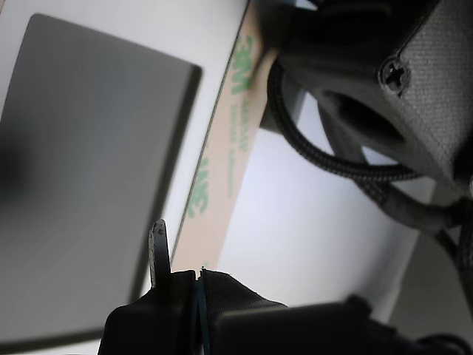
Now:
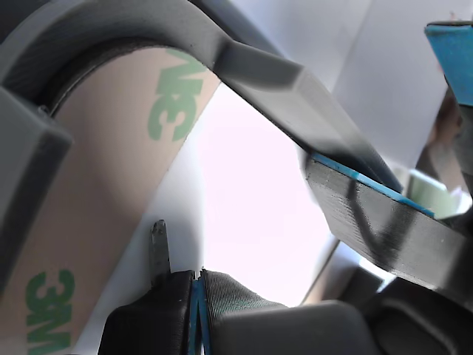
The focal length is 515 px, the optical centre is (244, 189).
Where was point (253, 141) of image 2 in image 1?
out of view
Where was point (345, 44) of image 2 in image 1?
out of view
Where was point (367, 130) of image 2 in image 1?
out of view
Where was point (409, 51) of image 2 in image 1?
out of view
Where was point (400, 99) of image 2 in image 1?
out of view
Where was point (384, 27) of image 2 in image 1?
out of view
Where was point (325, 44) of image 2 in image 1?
out of view
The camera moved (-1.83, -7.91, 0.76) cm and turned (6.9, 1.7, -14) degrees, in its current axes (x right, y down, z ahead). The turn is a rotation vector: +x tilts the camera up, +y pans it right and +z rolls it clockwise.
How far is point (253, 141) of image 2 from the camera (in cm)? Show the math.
Match in image 1: out of view, so can't triangulate
Depth ≈ 12.4 cm
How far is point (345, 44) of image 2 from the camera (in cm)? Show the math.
Match in image 1: out of view, so can't triangulate
Depth ≈ 32.2 cm
